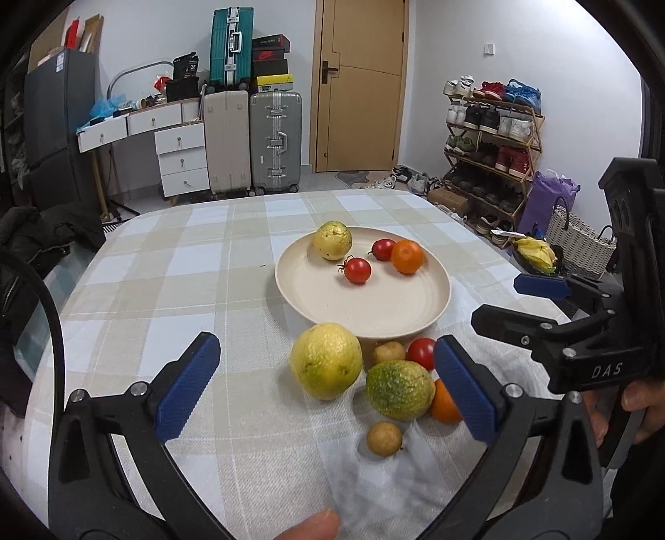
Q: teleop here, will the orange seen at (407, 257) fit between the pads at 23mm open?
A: no
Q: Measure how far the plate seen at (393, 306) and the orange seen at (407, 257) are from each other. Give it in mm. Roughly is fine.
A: 70mm
